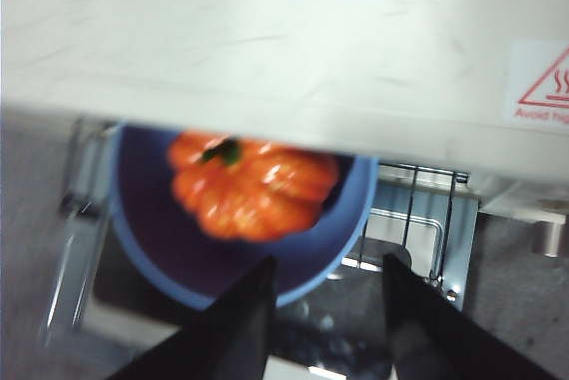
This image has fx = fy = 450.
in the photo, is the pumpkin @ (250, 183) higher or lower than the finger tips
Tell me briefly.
The pumpkin @ (250, 183) is higher in the photo.

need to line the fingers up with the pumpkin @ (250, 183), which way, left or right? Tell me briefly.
The pumpkin @ (250, 183) lies to the gripper's left.

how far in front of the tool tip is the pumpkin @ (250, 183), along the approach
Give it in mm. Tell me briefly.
To be level with the pumpkin @ (250, 183), the gripper must still advance 81 millimeters.

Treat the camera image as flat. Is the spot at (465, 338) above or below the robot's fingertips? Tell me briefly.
In the camera image, the spot at (465, 338) is below the robot's fingertips.

